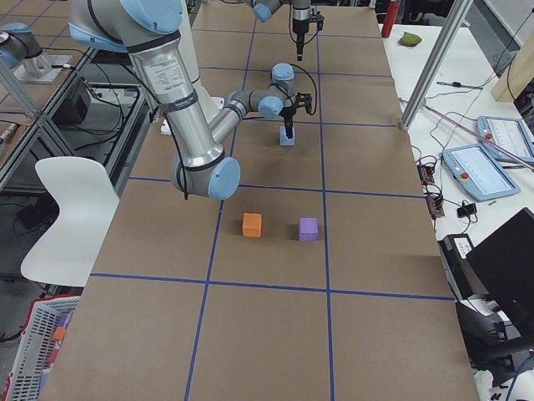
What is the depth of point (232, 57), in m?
1.78
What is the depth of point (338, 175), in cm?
127.9
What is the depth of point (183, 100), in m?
0.69
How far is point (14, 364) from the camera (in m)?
1.47
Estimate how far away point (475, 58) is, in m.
1.96
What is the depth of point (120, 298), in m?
0.99
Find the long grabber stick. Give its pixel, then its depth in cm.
(434, 111), 165.7 cm
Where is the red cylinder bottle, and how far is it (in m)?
(392, 12), 1.970 m
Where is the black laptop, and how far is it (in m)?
(502, 263), 0.875 m
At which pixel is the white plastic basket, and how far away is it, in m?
(32, 363), 1.505 m
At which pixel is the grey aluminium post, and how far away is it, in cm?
(438, 58), 113.6 cm
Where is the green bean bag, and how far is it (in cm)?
(408, 38), 203.8 cm
